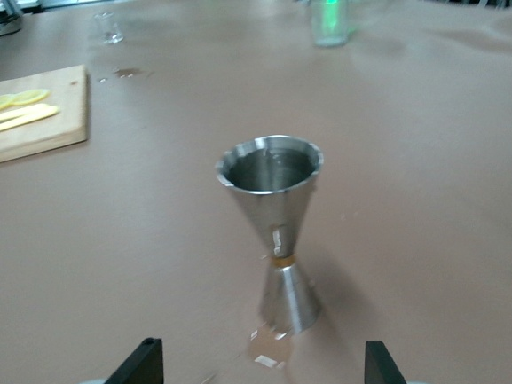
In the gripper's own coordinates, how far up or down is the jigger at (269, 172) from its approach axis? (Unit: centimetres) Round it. Move 8 cm up.
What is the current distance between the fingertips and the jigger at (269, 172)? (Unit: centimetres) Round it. The gap is 9 cm.
